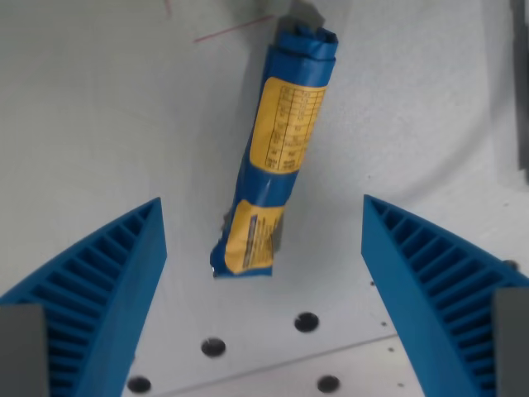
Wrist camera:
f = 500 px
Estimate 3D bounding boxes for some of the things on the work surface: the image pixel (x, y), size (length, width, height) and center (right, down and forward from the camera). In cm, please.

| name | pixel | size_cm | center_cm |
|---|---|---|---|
| blue wrapped tube | [297, 74] | [14.9, 3.6, 3.7] | [0.3, -2.2, 28.6] |

